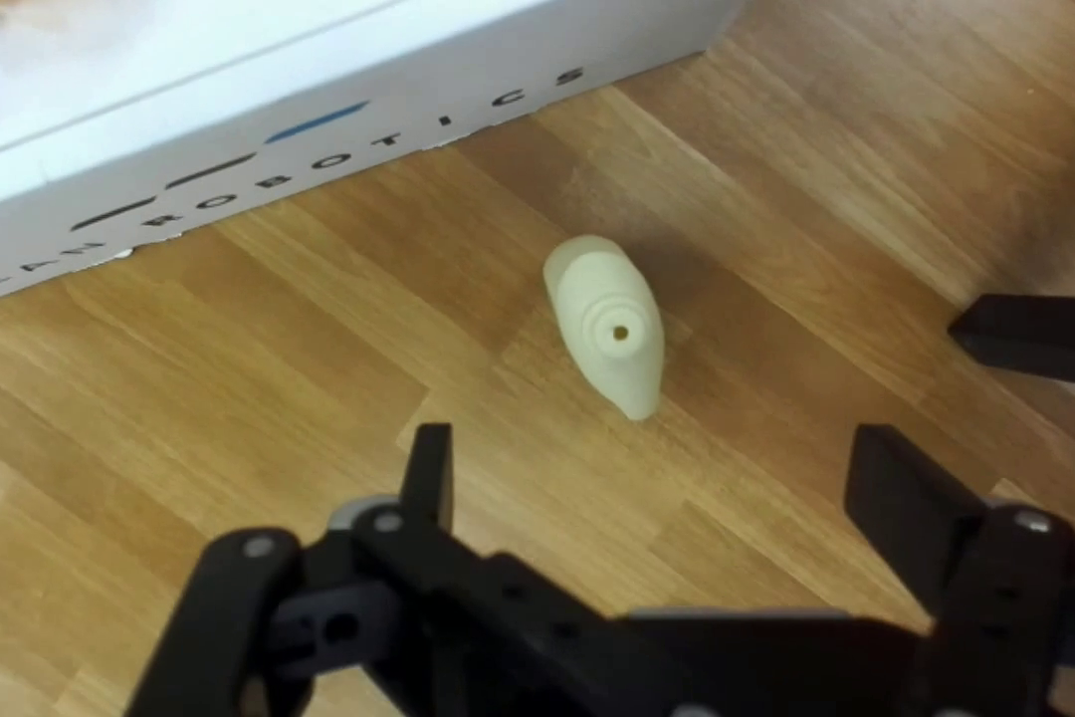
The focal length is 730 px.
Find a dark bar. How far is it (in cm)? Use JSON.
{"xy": [1064, 344], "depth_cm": 21.2}
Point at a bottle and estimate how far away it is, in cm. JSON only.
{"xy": [601, 308], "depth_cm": 19.6}
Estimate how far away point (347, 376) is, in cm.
28.4
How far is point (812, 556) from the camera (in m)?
0.28
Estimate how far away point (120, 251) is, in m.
0.27
